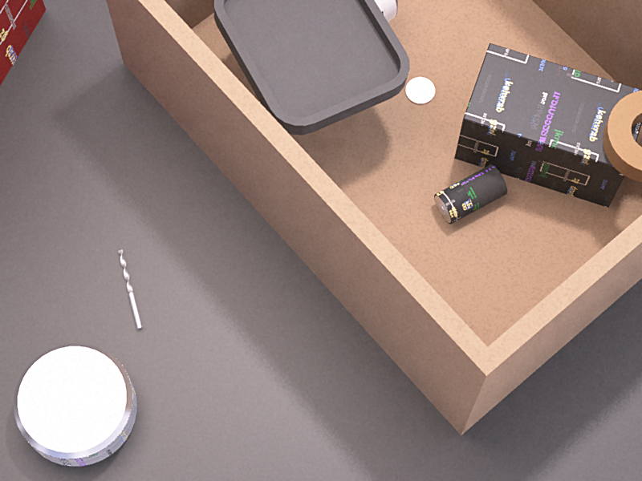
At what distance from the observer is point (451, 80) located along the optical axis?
115.2cm

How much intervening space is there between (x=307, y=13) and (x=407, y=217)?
0.17m

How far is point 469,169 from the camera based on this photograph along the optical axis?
1.13 meters

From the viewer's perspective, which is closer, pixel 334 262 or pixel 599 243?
pixel 334 262

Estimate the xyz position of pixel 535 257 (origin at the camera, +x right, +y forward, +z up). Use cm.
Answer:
(16.3, 110.1, -1.3)

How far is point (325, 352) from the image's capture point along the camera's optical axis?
1078 mm

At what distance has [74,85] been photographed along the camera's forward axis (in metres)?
1.15

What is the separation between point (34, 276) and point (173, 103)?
0.17 meters

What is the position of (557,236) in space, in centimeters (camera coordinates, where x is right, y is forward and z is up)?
(18.1, 110.7, 0.3)

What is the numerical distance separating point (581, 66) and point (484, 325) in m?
0.23

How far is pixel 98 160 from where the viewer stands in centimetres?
113.1

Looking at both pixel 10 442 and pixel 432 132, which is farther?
pixel 432 132

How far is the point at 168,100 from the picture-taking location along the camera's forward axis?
1115 millimetres

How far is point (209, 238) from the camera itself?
1109mm

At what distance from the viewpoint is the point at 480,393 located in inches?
37.09

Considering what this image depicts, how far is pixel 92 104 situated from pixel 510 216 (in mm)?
341
